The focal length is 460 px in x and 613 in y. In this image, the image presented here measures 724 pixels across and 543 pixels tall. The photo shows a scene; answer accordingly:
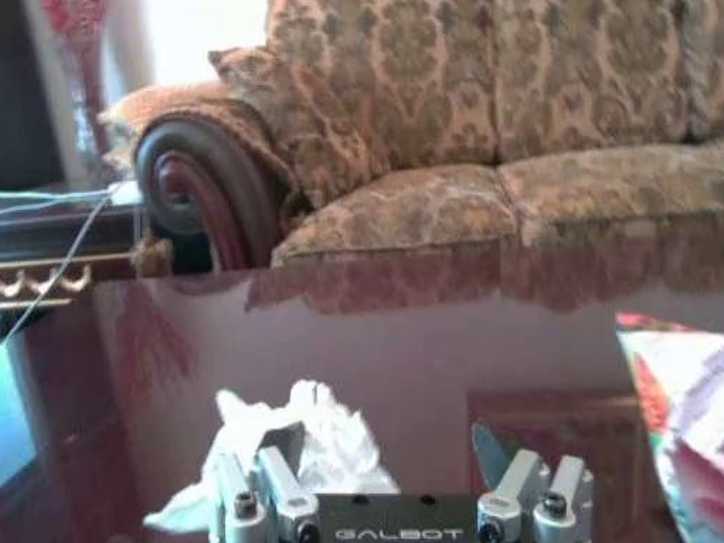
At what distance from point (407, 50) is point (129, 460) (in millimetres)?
1306

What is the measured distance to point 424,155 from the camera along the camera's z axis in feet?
4.64

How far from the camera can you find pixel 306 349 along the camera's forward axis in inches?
15.08

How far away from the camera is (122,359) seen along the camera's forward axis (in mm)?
403

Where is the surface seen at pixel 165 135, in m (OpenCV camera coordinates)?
(-0.427, -0.221, 0.997)

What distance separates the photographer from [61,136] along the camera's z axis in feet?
6.79

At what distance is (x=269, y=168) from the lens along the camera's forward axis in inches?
40.65

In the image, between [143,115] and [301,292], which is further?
[143,115]

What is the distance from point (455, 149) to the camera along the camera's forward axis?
55.04 inches

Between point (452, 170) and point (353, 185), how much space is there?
0.943 feet

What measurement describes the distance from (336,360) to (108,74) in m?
2.04

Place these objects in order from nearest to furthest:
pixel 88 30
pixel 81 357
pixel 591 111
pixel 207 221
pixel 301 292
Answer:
pixel 81 357
pixel 301 292
pixel 207 221
pixel 591 111
pixel 88 30

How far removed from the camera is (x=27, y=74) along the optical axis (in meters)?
1.93

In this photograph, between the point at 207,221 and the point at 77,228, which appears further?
the point at 77,228

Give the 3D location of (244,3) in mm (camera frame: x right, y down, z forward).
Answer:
(-456, -778, 1795)

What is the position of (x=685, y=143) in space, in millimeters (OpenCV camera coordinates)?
(908, -269, 1295)

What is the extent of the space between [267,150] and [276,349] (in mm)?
695

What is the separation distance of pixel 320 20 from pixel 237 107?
50.6 centimetres

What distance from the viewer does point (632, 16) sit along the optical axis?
4.269 ft

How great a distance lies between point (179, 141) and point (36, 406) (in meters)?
0.72

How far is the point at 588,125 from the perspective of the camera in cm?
132.5

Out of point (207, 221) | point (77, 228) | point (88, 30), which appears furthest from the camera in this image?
point (88, 30)

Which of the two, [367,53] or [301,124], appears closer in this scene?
[301,124]
